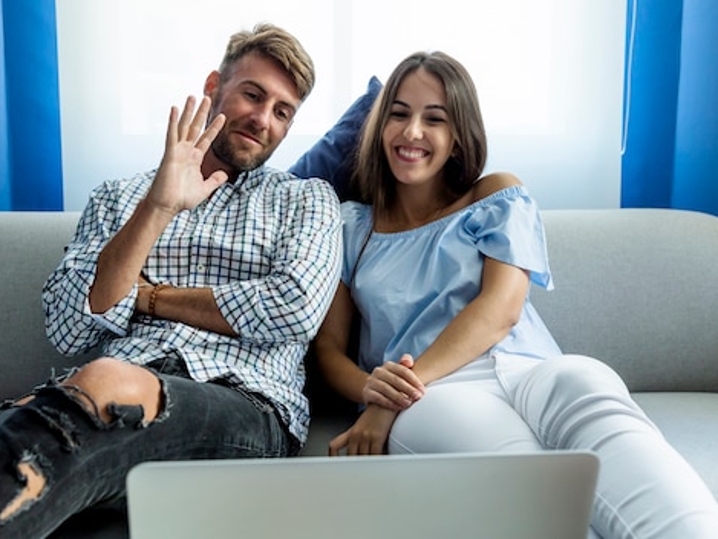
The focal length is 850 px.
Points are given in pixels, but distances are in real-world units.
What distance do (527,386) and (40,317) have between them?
3.34ft

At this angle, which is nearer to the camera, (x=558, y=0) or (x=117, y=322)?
(x=117, y=322)

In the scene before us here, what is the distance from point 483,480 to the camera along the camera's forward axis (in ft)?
2.00

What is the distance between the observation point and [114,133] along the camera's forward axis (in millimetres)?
2285

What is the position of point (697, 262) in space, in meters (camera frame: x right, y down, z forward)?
(0.73, -0.01, 1.84)

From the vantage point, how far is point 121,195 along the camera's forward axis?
1.57m

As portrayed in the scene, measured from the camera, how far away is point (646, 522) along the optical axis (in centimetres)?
91

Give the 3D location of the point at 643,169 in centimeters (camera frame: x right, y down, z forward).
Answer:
(78, -28, 234)

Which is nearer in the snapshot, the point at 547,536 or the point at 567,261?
the point at 547,536

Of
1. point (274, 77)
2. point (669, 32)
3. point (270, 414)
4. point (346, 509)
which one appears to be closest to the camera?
point (346, 509)

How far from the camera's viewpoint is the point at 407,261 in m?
1.62

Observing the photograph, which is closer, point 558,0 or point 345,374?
point 345,374

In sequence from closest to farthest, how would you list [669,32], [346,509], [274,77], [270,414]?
[346,509]
[270,414]
[274,77]
[669,32]

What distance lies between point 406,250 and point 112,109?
41.9 inches

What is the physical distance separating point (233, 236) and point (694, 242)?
39.9 inches

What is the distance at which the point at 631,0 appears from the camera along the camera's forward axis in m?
2.30

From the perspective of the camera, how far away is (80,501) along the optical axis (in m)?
1.00

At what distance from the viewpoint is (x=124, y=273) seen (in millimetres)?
1357

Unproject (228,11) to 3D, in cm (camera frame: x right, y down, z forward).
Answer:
(-35, -69, 226)

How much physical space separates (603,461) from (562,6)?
161cm

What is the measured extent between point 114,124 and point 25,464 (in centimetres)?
152

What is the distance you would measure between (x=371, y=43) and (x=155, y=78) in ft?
1.94

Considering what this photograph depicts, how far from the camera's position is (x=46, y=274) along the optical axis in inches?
69.3
